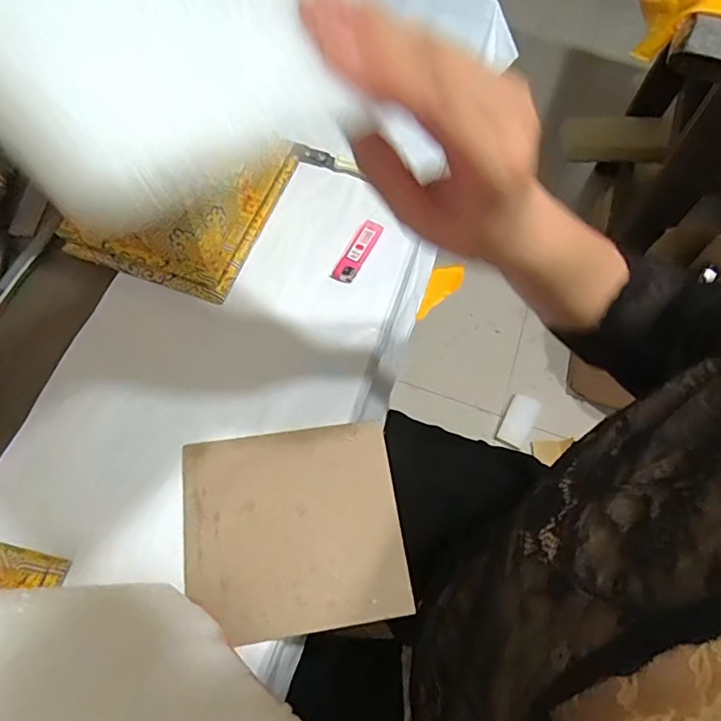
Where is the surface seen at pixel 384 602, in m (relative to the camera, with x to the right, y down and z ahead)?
(0.018, 0.184, 0.396)

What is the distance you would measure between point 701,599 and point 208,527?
0.327 metres

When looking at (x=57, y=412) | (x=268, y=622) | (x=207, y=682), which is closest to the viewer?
(x=207, y=682)

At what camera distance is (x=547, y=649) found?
25.4 centimetres

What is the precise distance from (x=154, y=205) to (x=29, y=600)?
0.329 meters

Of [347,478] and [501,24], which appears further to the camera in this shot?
[501,24]

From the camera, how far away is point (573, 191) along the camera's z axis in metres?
1.470

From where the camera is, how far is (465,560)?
407mm

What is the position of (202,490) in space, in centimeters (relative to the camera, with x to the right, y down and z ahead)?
(-12.8, 10.6, 42.3)

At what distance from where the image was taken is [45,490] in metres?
0.412

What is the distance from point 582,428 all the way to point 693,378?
985mm

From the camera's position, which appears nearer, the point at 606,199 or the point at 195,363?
the point at 195,363

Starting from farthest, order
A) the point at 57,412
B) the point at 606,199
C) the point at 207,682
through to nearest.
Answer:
the point at 606,199, the point at 57,412, the point at 207,682

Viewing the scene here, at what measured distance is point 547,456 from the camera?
1.194m

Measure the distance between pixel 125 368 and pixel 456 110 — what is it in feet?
1.199

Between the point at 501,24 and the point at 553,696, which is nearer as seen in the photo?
the point at 553,696

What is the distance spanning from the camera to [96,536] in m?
0.408

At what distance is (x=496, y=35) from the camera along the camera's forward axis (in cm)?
74.6

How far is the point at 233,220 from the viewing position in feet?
1.625

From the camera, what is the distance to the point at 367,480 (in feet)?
1.427

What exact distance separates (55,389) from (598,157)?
1372 millimetres

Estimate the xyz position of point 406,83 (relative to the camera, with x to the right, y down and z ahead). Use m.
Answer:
(0.017, -0.101, 0.189)

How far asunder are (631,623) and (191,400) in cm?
35.9
